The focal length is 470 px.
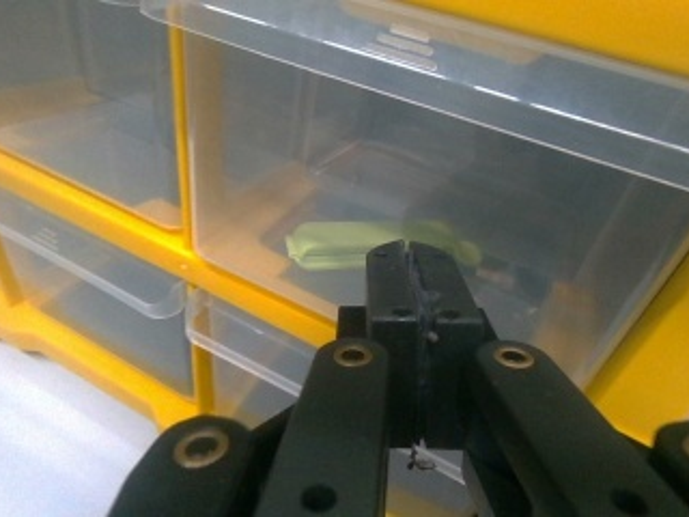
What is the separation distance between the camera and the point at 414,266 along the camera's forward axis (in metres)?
0.105

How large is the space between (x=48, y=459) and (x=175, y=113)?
176 millimetres

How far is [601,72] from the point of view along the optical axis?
7.4 centimetres

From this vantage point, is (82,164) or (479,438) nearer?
(479,438)

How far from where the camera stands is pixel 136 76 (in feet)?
0.422

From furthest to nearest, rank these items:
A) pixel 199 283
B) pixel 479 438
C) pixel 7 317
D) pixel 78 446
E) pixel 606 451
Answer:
pixel 7 317
pixel 78 446
pixel 199 283
pixel 479 438
pixel 606 451

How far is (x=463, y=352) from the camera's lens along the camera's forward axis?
0.080 m

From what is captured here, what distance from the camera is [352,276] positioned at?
0.121 metres

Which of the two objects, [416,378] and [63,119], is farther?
[63,119]

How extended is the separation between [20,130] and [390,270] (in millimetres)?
147

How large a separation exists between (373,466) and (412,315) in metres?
0.034

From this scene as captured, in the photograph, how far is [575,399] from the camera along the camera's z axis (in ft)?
0.203

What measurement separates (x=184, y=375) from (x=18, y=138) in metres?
0.110

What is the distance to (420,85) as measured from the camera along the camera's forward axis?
0.085 meters

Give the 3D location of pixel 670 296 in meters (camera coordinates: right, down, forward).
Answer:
(0.062, 0.007, 0.086)

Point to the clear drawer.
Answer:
[442, 184]

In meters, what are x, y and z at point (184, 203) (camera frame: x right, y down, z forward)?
(-0.048, -0.016, 0.141)

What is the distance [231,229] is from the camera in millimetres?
140
